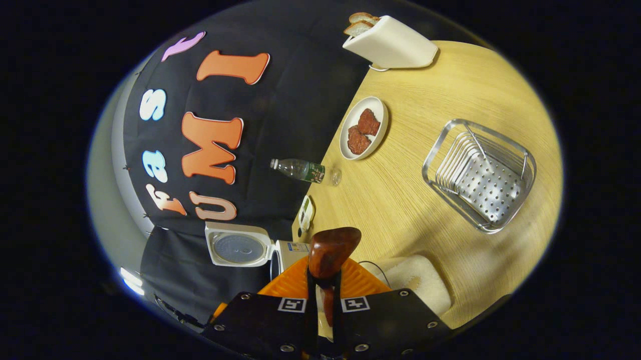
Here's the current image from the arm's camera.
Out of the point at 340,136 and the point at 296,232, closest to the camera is the point at 340,136.
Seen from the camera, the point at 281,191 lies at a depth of 80.7 centimetres.
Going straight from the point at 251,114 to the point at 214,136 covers 19.9 centimetres.
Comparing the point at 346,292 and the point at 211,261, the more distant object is the point at 211,261.
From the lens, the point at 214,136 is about 53.0 centimetres away.
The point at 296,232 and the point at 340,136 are 65.5 centimetres apart.
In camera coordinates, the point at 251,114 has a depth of 52.1 centimetres.
